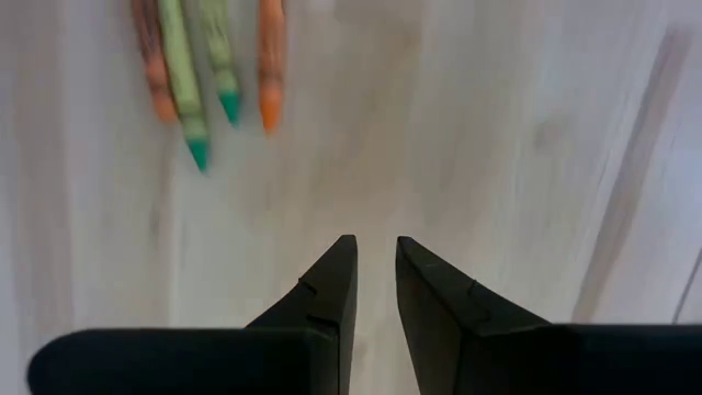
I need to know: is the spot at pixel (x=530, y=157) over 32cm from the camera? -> No
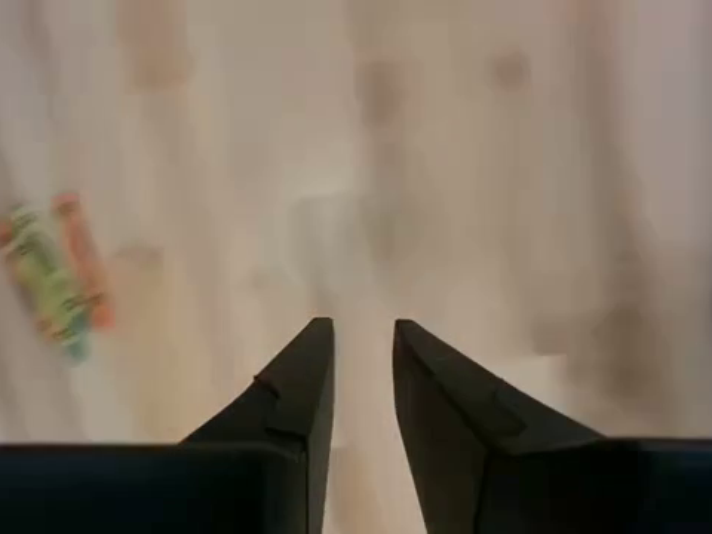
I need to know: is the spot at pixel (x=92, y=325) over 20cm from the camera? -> Yes
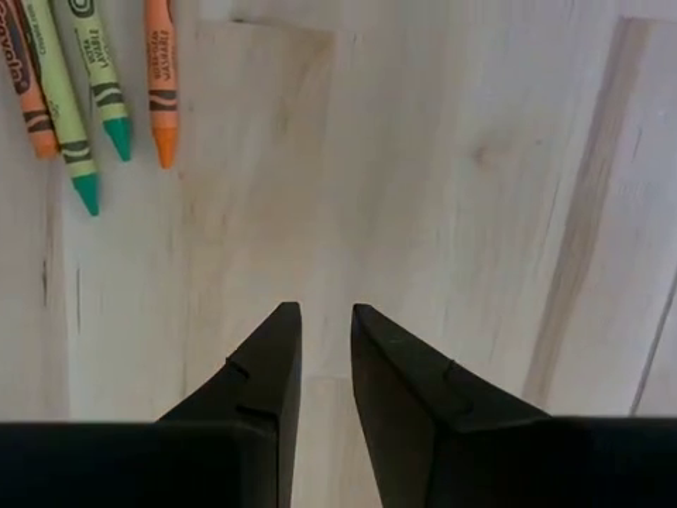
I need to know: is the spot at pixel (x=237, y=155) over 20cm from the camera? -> No
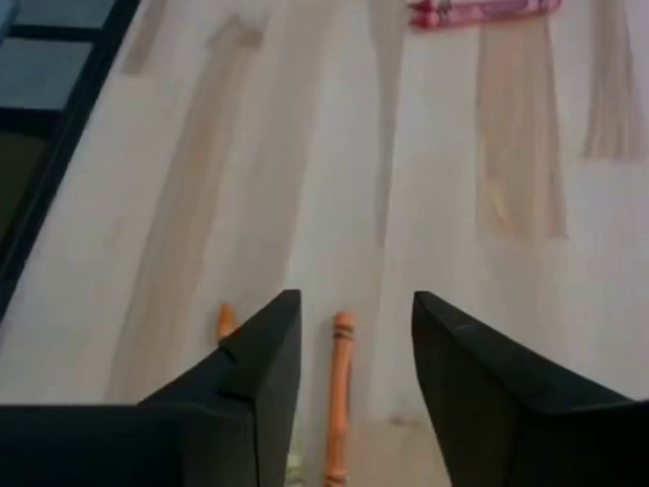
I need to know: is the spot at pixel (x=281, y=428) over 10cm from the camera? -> No
